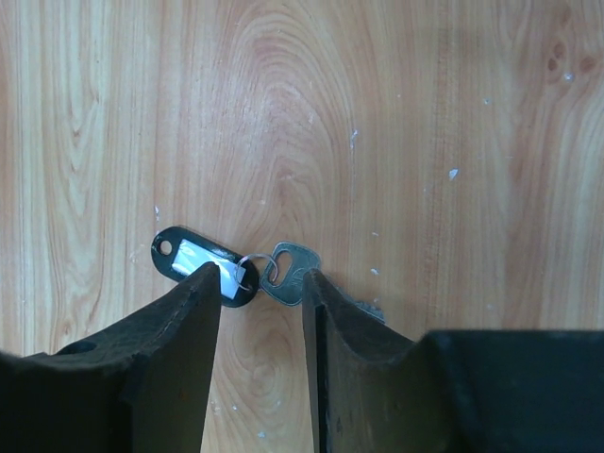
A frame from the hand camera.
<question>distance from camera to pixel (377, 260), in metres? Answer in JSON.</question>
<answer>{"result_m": 0.163}</answer>
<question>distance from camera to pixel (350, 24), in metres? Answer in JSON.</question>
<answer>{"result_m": 0.155}</answer>
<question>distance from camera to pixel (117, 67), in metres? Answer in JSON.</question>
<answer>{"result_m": 0.165}</answer>
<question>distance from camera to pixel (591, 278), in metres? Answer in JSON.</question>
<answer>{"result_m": 0.156}</answer>
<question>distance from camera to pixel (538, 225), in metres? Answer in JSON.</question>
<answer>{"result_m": 0.156}</answer>
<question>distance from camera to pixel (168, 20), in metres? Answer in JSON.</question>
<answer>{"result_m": 0.161}</answer>
